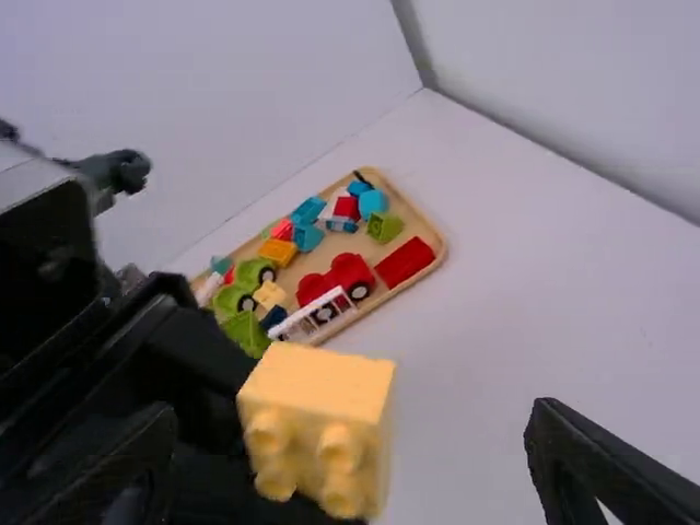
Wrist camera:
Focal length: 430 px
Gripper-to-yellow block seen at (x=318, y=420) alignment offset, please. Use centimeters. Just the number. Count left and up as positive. 0.8, 0.3
